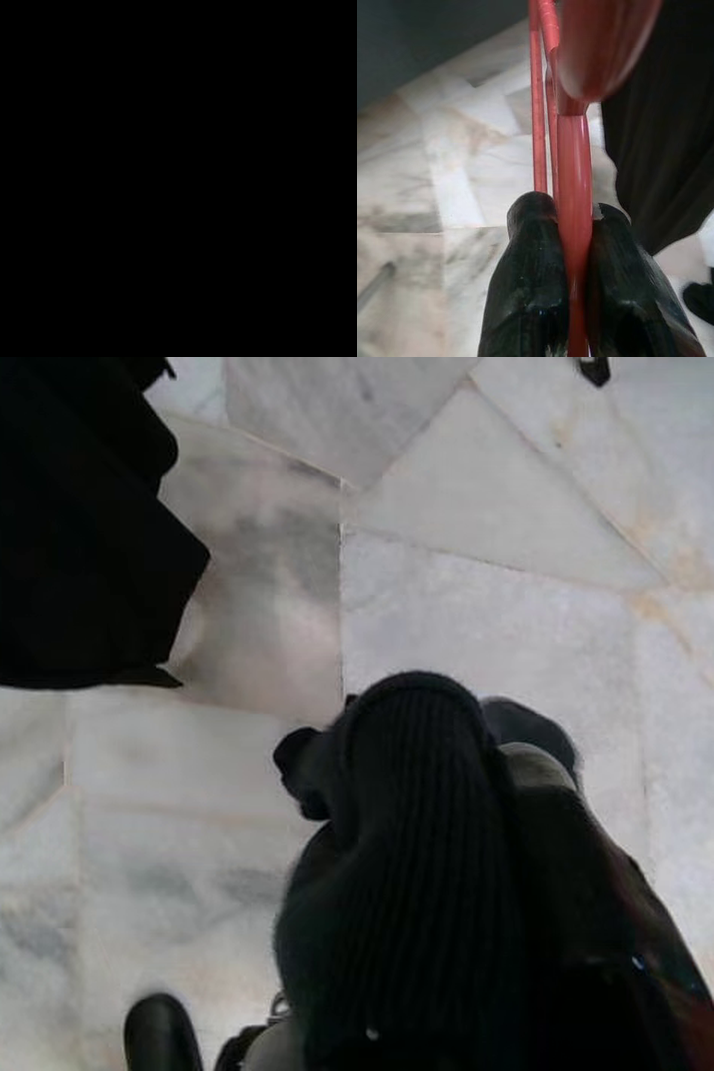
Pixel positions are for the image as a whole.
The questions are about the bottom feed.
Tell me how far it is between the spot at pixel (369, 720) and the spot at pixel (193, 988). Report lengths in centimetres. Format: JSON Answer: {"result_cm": 64.8}
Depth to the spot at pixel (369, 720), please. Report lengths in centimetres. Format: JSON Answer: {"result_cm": 7.6}
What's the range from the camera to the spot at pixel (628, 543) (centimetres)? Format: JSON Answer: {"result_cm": 66.0}
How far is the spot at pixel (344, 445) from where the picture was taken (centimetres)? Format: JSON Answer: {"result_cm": 69.2}
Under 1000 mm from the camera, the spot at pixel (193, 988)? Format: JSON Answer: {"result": true}
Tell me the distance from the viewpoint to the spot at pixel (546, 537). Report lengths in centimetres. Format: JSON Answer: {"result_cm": 66.5}
